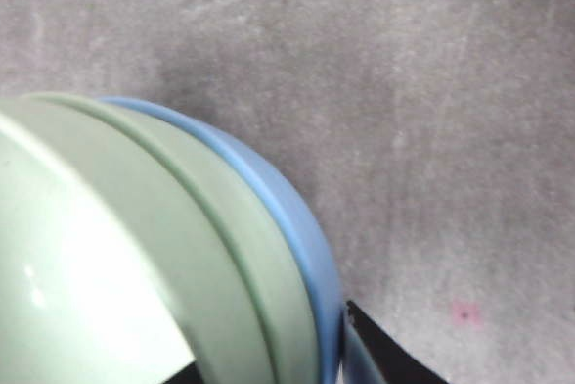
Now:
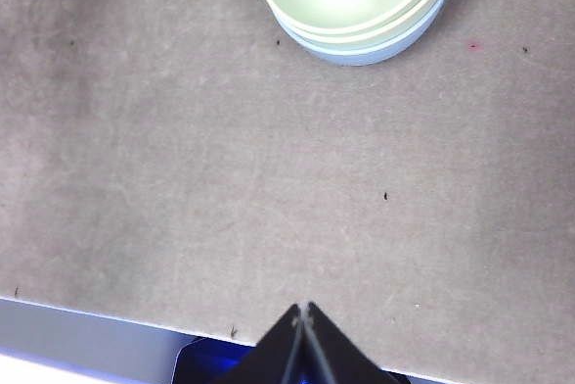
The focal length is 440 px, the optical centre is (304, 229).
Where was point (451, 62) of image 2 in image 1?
[432, 347]
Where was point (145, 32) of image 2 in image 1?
out of view
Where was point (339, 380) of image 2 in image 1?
on the gripper
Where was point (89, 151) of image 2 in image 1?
out of view
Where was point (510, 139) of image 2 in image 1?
out of view
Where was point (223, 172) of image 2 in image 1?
out of view
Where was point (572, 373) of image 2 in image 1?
out of view
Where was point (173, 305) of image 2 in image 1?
out of view
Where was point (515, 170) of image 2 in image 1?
out of view
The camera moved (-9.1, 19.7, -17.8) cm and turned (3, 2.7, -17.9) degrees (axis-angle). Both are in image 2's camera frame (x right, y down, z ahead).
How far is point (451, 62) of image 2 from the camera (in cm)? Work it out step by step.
Match in image 1: (432, 347)
Lens distortion: small
Corrected for the turn = (432, 347) rotated by (-3, -2.7, 17.9) degrees = (366, 401)
Shift in y = 401 - 62 = 339 px
Pixels from centre = 401 - 229 = 172 px
Depth = (focal length · move down - pixels from centre · move ahead) / shift = (440 · 19.7 - 172 · (-17.8)) / 339 = (8668 - (-3061.6)) / 339 = 11729.6 / 339 = 34.6 cm
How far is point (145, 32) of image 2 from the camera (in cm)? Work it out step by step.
Match in image 1: out of view, so can't triangulate
Depth by eye ≈ 42.2 cm
